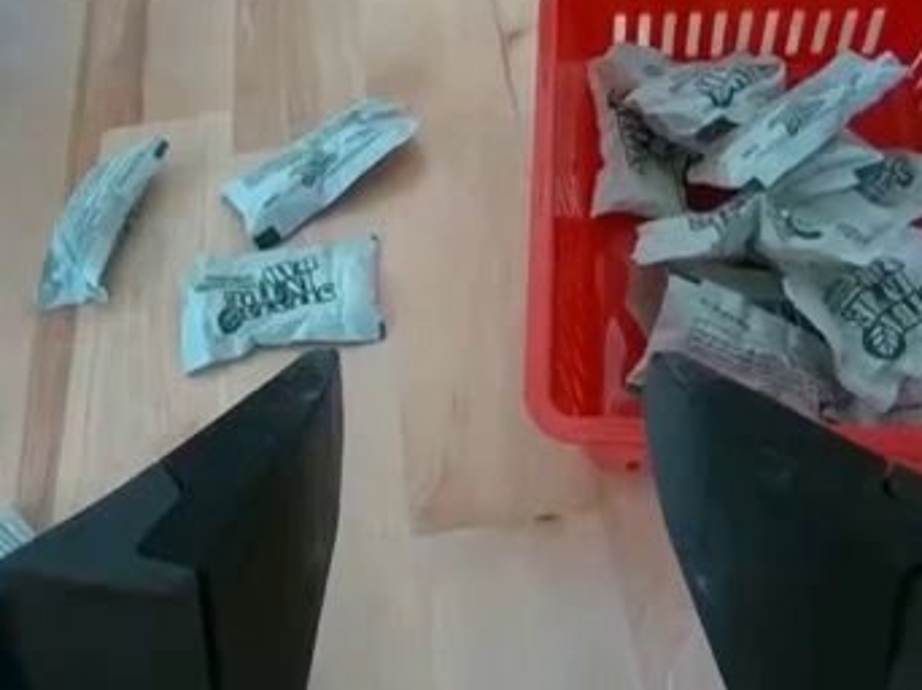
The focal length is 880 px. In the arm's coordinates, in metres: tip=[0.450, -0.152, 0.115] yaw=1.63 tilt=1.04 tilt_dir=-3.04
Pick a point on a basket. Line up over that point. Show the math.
Basket: at (815, 257)
Where the gripper would land: (505, 618)
Offset right in the image ≈ 0.070 m
Offset up in the image ≈ 0.058 m
Image right, in the arm's axes = (cos(yaw), sin(yaw)) = (cos(1.63), sin(1.63)) = (-0.059, 0.998)
Image up, in the arm's axes = (-sin(yaw), cos(yaw)) = (-0.998, -0.059)
Move = offset right * image right + offset up * image up = 0.070 * (-0.059, 0.998) + 0.058 * (-0.998, -0.059) = (-0.062, 0.066) m
Goal = tip + move = (0.450, -0.152) + (-0.062, 0.066) = (0.388, -0.086) m
Distance to move = sqrt((-0.062)^2 + 0.066^2) = 0.091 m
Lined up to begin with (within 0.02 m)? 0.091 >= 0.02, so no
